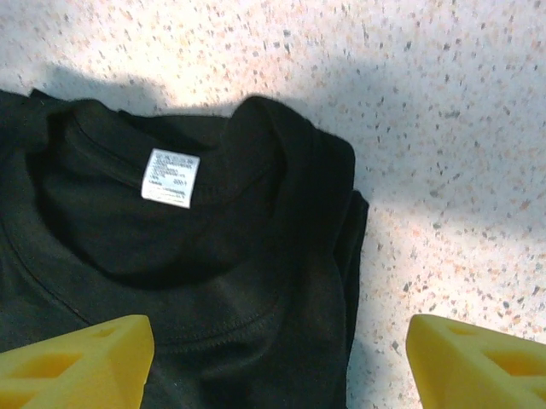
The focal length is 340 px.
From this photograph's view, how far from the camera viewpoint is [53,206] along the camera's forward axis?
0.213 meters

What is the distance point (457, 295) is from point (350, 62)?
0.141 meters

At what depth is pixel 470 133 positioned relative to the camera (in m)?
0.176

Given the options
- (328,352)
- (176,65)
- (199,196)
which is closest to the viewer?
(328,352)

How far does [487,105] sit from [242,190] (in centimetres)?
13.9

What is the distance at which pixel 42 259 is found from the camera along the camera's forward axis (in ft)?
0.680

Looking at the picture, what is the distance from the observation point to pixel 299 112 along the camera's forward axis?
19.9cm

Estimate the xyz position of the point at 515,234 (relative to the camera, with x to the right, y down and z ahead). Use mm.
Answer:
(123, 14, 168)

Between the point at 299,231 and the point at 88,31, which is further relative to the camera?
the point at 88,31

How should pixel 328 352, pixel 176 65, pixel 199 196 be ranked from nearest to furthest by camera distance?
pixel 328 352 → pixel 199 196 → pixel 176 65

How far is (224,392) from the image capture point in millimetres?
181

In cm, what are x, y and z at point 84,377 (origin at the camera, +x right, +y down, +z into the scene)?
(-3.6, 3.3, 6.3)

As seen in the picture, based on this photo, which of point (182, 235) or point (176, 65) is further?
point (176, 65)

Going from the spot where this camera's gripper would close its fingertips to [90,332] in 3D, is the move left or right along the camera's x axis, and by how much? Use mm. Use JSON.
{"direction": "left", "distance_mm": 45}

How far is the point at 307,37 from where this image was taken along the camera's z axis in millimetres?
201

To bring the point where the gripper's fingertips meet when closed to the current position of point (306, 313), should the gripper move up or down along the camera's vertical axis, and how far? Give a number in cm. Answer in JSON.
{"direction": "down", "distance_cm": 2.0}

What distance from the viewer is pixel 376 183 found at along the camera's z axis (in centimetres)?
18.5

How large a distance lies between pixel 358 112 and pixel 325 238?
0.075 metres

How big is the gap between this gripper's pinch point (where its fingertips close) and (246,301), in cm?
8.5

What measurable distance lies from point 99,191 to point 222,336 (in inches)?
4.66

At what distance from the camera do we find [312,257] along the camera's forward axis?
0.576ft

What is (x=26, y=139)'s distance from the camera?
222mm

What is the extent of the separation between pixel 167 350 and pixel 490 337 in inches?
6.27

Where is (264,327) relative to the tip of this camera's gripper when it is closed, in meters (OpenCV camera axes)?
(-0.007, 0.028, 0.080)

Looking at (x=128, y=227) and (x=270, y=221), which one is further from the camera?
(x=128, y=227)

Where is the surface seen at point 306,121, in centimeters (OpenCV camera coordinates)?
(1.8, -4.9, 19.0)

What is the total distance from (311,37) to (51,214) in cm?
19.7
